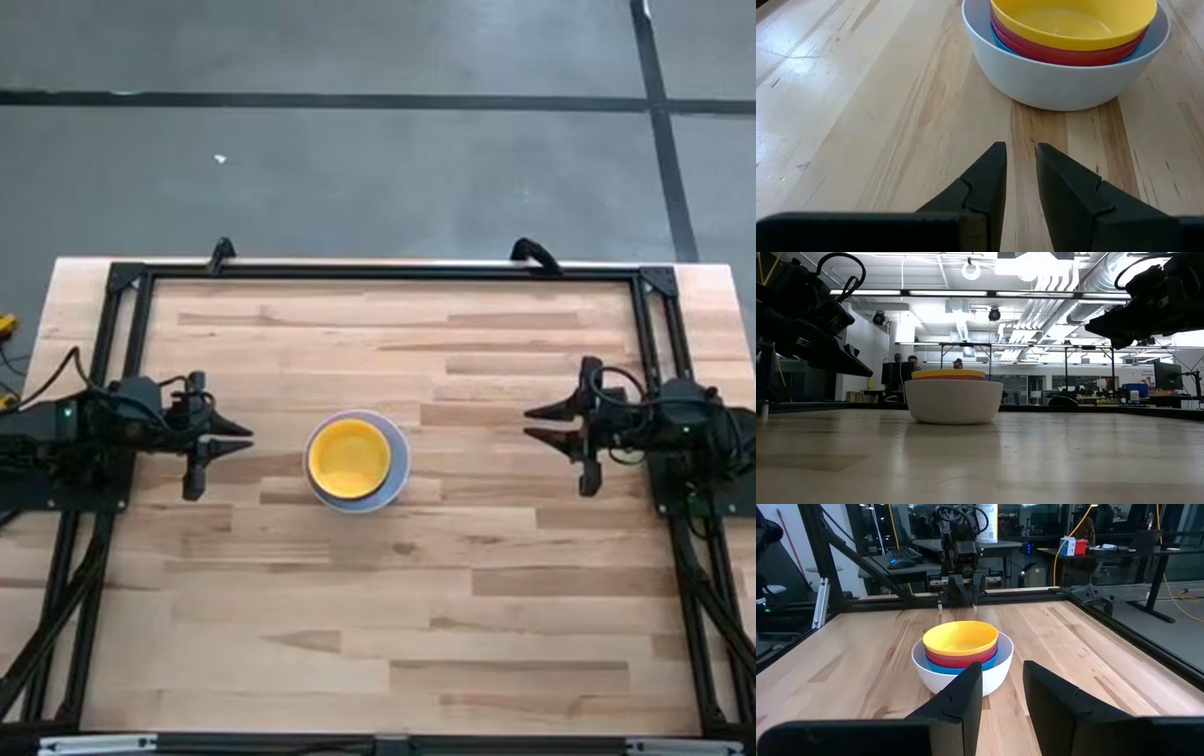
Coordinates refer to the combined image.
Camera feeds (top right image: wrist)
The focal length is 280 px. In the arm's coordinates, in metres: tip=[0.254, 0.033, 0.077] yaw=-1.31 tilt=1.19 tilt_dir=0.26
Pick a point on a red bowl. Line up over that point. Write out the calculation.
Red bowl: pixel (1065, 55)
Going straight down, the gripper lands at: (1015, 242)
Error right in the picture ≈ 0.031 m
Error up in the picture ≈ 0.086 m
Picture right, in the arm's axes = (cos(yaw), sin(yaw)) = (cos(-1.31), sin(-1.31)) = (0.258, -0.966)
Picture up, in the arm's axes = (-sin(yaw), cos(yaw)) = (0.966, 0.258)
Move = error right * picture right + error up * picture up = 0.031 * (0.258, -0.966) + 0.086 * (0.966, 0.258) = (0.091, -0.008) m
Goal = tip + move = (0.254, 0.033) + (0.091, -0.008) = (0.345, 0.025) m
Length of the move = sqrt(0.091^2 + (-0.008)^2) = 0.091 m
Lined up before the move (within 0.02 m)? 0.091 >= 0.02, so no
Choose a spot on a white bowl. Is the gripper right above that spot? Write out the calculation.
White bowl: pixel (1056, 87)
Going straight down, the gripper lands at: (1015, 242)
Error right in the picture ≈ 0.029 m
Error up in the picture ≈ 0.082 m
Picture right, in the arm's axes = (cos(yaw), sin(yaw)) = (cos(-1.31), sin(-1.31)) = (0.258, -0.966)
Picture up, in the arm's axes = (-sin(yaw), cos(yaw)) = (0.966, 0.258)
Move = error right * picture right + error up * picture up = 0.029 * (0.258, -0.966) + 0.082 * (0.966, 0.258) = (0.087, -0.007) m
Goal = tip + move = (0.254, 0.033) + (0.087, -0.007) = (0.341, 0.026) m
Length of the move = sqrt(0.087^2 + (-0.007)^2) = 0.087 m
Lined up (within 0.02 m)? 0.087 >= 0.02, so no
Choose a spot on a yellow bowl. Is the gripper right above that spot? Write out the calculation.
Yellow bowl: pixel (1072, 0)
Going straight down, the gripper lands at: (1015, 242)
Error right in the picture ≈ 0.057 m
Error up in the picture ≈ 0.189 m
Picture right, in the arm's axes = (cos(yaw), sin(yaw)) = (cos(-1.31), sin(-1.31)) = (0.258, -0.966)
Picture up, in the arm's axes = (-sin(yaw), cos(yaw)) = (0.966, 0.258)
Move = error right * picture right + error up * picture up = 0.057 * (0.258, -0.966) + 0.189 * (0.966, 0.258) = (0.197, -0.006) m
Goal = tip + move = (0.254, 0.033) + (0.197, -0.006) = (0.451, 0.027) m
Length of the move = sqrt(0.197^2 + (-0.006)^2) = 0.197 m
Lined up (within 0.02 m)? 0.197 >= 0.02, so no
